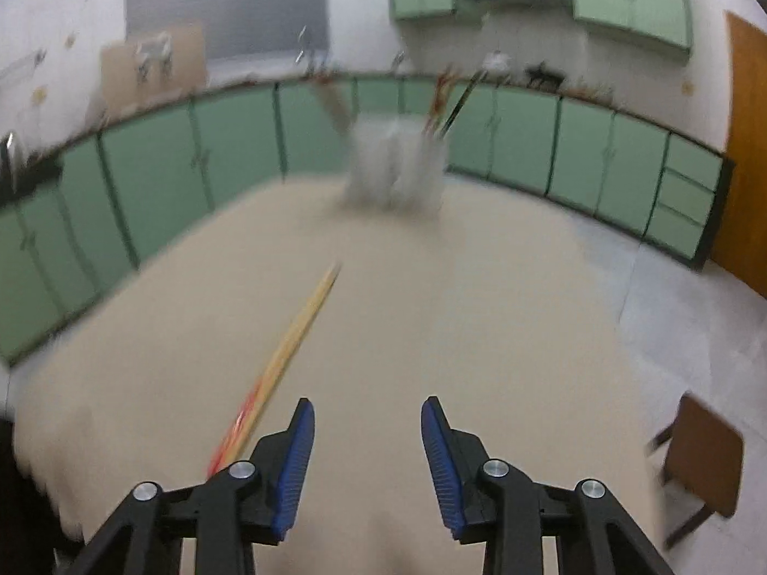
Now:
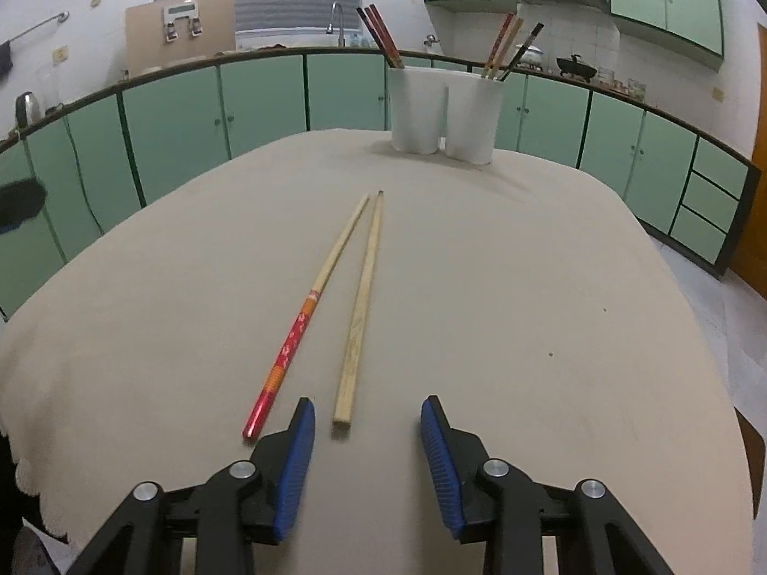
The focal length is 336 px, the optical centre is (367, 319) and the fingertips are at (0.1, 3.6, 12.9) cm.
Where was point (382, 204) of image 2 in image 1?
[343, 257]
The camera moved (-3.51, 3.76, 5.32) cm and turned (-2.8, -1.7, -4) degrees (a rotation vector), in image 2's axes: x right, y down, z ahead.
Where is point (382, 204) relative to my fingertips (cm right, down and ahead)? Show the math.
Same point in image 1: (343, 257)
Lens distortion: too large to triangulate
Estimated depth ≈ 28.2 cm
Right of the camera ≈ 1.3 cm
Down from the camera ≈ -10.0 cm
From the fingertips = (right, down, depth) - fingertips = (1.3, -10.0, 28.2) - (0.1, 3.6, 12.9) = (1.2, -13.6, 15.3) cm
If I closed now, would that point be between the fingertips? no
